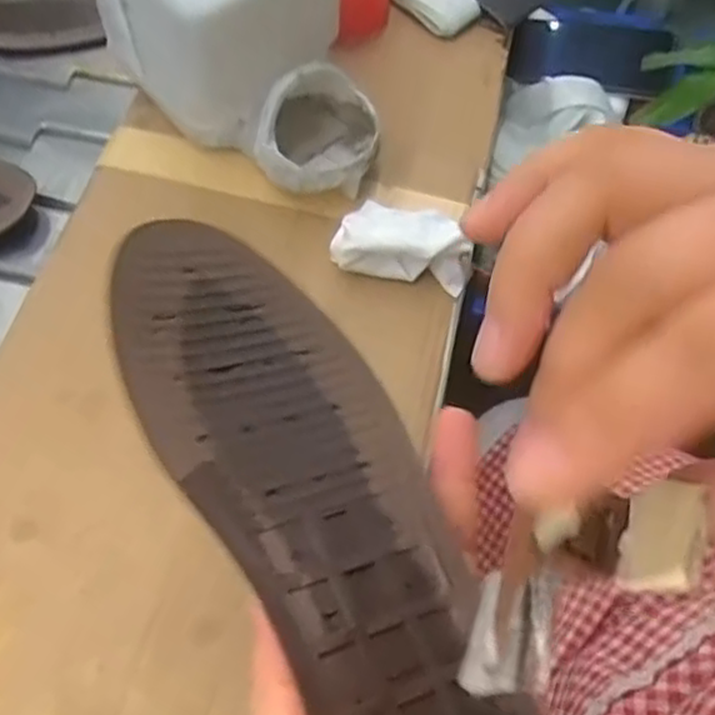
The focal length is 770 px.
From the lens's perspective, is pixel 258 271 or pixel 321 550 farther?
pixel 258 271

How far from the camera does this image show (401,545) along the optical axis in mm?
234

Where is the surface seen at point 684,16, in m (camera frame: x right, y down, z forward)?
(0.465, -0.484, 1.096)

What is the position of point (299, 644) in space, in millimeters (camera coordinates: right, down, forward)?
(-16, 78, 208)

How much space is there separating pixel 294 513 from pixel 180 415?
47mm

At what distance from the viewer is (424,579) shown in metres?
0.229

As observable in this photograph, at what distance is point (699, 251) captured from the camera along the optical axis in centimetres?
15.5

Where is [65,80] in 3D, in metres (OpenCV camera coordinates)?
(-0.224, -0.212, 0.590)

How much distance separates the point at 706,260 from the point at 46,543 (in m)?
0.323

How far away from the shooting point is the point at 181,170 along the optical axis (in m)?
0.480

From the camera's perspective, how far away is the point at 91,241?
47.7 cm

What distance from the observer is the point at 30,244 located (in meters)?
0.518

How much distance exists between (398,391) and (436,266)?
7.7 centimetres

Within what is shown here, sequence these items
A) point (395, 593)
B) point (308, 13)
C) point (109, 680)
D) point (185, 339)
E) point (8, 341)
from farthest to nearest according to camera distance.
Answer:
1. point (8, 341)
2. point (308, 13)
3. point (109, 680)
4. point (185, 339)
5. point (395, 593)

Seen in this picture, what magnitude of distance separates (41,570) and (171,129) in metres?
0.280

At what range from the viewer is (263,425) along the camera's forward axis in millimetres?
247

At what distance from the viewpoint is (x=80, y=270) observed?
0.475 metres

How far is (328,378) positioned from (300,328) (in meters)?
0.022

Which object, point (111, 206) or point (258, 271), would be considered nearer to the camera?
point (258, 271)

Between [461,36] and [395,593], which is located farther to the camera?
[461,36]

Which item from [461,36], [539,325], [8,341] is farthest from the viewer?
[461,36]

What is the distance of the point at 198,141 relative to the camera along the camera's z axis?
1.587ft

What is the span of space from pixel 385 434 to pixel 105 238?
29.1 cm
